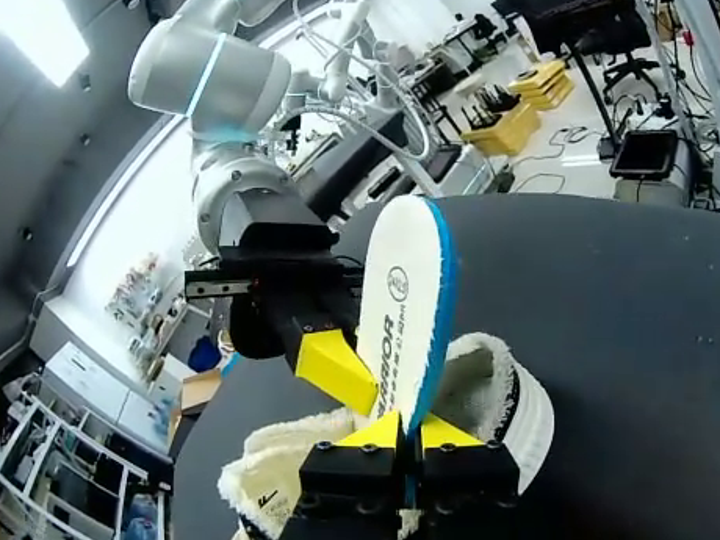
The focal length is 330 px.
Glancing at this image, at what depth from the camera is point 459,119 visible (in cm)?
239.1

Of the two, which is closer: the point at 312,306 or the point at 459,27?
the point at 312,306

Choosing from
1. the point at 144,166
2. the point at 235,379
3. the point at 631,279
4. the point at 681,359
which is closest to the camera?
the point at 681,359

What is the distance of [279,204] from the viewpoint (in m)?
0.234

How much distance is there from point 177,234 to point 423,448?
15.569 ft

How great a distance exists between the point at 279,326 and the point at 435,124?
2097 millimetres

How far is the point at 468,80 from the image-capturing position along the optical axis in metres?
2.512

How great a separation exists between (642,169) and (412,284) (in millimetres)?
969

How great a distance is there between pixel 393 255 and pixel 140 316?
16.421 feet

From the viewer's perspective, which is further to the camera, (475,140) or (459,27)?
(459,27)

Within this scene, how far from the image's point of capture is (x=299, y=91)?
3.972ft

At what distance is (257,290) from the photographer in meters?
0.185

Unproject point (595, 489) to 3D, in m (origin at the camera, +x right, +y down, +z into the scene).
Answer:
(0.103, 0.099, 0.096)

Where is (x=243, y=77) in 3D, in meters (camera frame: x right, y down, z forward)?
(-0.116, -0.180, 0.260)

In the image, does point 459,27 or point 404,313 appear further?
point 459,27

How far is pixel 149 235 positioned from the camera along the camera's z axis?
389.8 centimetres

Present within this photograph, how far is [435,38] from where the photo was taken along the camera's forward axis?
4.390m

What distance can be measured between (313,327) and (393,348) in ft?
0.168

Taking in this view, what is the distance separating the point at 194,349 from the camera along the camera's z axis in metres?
3.799

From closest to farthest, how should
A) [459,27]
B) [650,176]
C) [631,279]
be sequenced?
[631,279]
[650,176]
[459,27]

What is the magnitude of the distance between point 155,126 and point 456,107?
12.279 feet

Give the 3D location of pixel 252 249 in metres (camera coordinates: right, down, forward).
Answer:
(-0.066, -0.013, 0.196)

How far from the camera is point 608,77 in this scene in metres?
1.584
